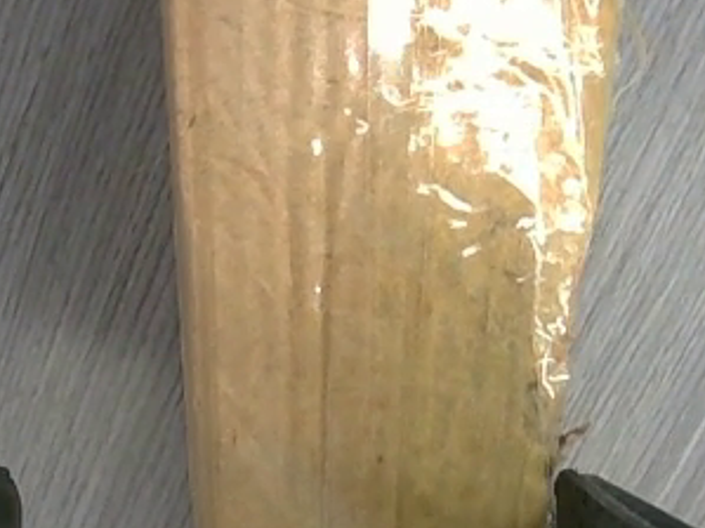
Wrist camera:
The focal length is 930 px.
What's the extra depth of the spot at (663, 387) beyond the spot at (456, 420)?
Approximately 12.0 cm.
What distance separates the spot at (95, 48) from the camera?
I'd say 19.1 cm.
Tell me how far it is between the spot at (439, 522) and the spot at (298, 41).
approx 6.3 cm
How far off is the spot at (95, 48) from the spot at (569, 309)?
Estimated: 11.8 cm.
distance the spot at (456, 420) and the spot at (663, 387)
Looks like 13.8 cm.
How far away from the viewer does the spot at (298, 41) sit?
The spot at (298, 41) sits about 10.6 cm away.
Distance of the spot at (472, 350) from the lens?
11.6 cm.
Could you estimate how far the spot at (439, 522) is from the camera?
Close to 12.1 cm.
